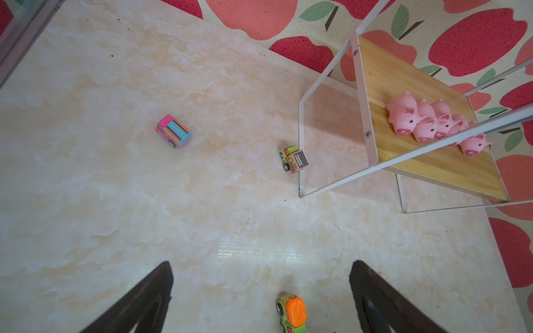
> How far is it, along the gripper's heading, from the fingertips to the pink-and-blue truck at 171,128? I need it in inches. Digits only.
7.6
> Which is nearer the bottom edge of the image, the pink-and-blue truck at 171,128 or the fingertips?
the fingertips
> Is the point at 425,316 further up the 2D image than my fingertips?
no
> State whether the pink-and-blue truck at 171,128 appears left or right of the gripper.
left
